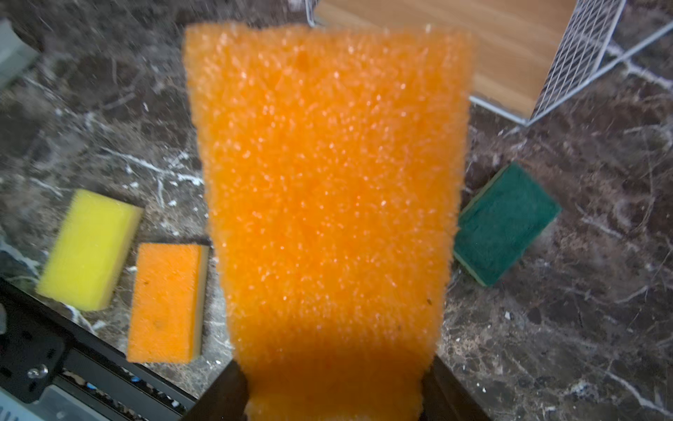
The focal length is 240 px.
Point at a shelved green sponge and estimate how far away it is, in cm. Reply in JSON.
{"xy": [508, 214], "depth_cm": 25.9}
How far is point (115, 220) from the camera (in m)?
0.269
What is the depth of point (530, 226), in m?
0.257
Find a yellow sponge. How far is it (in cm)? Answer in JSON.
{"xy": [87, 256], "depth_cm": 26.3}
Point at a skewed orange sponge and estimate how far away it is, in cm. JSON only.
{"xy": [330, 117], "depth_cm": 4.9}
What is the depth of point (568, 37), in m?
0.302
